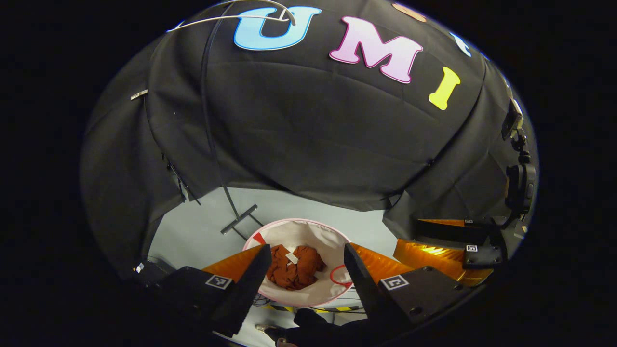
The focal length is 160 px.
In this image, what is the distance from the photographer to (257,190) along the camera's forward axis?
102.3cm

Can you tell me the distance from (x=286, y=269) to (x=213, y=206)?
2.244 feet

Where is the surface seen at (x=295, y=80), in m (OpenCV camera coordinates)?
(-0.043, -0.387, 0.446)

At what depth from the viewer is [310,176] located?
0.80 metres

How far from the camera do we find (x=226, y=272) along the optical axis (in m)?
0.08

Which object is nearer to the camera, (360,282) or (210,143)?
(360,282)

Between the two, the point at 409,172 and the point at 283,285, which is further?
the point at 409,172

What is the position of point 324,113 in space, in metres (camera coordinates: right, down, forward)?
(0.065, -0.276, 0.544)

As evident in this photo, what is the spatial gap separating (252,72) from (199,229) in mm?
1029

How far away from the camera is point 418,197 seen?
2.240 feet

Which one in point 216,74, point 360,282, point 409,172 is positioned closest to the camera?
point 360,282

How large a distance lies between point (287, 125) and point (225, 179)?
542 millimetres

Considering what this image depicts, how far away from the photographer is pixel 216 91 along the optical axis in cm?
45.6

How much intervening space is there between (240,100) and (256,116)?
105 mm

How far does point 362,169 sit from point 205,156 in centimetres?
83.7

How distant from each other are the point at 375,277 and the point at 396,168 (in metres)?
0.76

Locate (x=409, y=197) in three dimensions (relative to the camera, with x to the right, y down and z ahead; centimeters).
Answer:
(58.9, 14.1, 74.6)

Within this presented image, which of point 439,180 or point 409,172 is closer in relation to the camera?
point 439,180

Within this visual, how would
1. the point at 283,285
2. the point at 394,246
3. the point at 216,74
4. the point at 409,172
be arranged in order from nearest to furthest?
the point at 216,74
the point at 283,285
the point at 409,172
the point at 394,246

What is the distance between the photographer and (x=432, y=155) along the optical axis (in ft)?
1.97

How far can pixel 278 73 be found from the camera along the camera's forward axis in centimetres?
42.5

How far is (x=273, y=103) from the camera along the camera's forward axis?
519 millimetres

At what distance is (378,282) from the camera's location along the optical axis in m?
0.07
